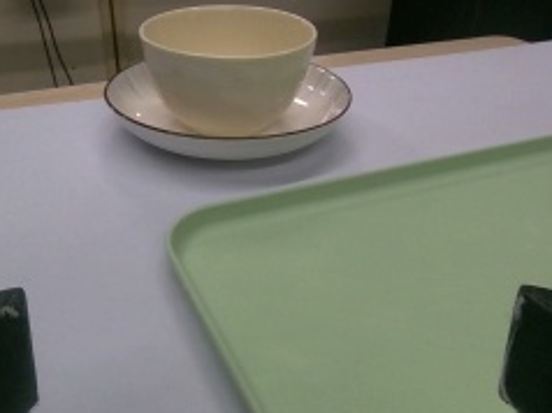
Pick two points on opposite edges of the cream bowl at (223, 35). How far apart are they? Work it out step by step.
Physical span ≈ 10.2 cm
Edge pixels: (149, 70), (304, 70)
Apparent span = 304 - 149 = 155 px
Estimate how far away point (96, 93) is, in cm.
50.4
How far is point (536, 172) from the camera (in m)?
0.341
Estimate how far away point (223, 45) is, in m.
0.395
